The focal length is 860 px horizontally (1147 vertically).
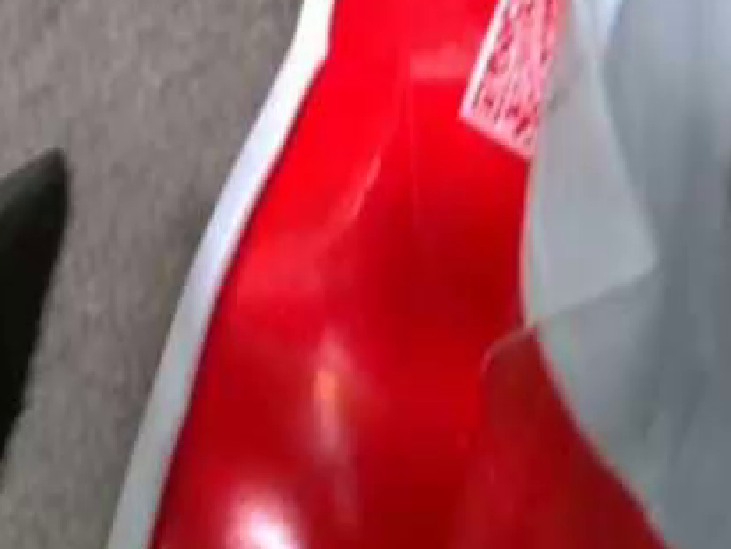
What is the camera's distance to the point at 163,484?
0.427 feet

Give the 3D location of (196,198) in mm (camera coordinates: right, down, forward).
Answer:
(-31, -11, 154)

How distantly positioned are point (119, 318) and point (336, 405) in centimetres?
4.3

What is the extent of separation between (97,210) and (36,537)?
4.3 cm

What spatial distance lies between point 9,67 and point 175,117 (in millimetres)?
32

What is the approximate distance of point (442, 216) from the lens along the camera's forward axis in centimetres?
13.6

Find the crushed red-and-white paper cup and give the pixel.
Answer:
[518, 260]

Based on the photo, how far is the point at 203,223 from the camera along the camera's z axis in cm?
15.3

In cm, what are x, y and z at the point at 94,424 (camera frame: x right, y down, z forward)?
(-4.6, 1.9, 14.5)

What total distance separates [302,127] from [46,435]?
58mm

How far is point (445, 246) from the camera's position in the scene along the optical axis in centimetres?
13.6

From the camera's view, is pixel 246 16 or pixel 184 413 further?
pixel 246 16

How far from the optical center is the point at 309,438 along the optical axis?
0.13m

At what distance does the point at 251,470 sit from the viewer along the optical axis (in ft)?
0.43

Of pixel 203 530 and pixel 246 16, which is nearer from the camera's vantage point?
pixel 203 530

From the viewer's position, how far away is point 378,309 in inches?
5.24

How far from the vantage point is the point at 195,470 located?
0.13 metres
